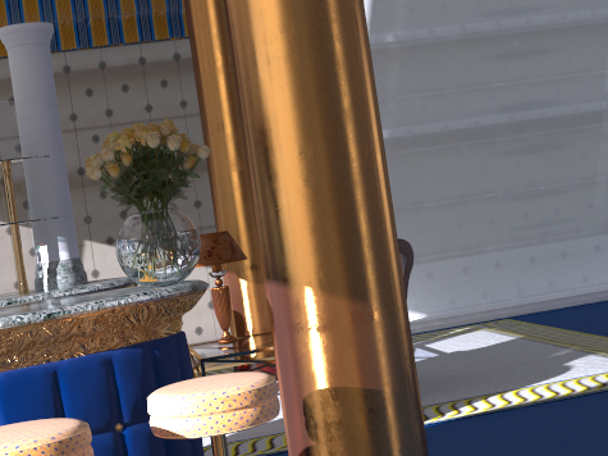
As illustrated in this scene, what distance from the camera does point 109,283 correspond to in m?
4.76

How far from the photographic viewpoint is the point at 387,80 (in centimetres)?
1031

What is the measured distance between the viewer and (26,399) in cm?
347

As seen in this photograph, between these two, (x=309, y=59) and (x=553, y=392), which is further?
(x=553, y=392)

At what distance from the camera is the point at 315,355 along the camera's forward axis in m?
3.89

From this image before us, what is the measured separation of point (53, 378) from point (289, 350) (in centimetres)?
84

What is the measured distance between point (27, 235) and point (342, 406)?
5.58 ft

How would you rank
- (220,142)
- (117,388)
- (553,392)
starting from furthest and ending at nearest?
(220,142)
(553,392)
(117,388)

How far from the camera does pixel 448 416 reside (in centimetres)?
623

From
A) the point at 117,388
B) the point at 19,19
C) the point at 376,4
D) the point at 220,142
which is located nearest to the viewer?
the point at 117,388

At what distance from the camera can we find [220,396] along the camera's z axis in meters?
3.23

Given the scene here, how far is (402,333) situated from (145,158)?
1079 millimetres

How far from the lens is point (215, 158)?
332 inches

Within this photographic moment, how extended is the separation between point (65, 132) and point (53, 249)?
526 cm

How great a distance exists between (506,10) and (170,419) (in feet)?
26.4

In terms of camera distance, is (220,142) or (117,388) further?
(220,142)

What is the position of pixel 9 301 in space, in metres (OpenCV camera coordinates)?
(-1.16, 0.29, 4.48)

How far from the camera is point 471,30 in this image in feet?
34.4

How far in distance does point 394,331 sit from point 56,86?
6614 millimetres

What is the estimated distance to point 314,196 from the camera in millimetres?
3857

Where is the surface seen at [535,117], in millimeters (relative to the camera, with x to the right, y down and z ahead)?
(2171, -1039, 10605)

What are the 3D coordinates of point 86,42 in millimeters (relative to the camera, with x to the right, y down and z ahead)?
(-1899, -1614, 9862)

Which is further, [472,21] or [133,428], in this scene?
[472,21]
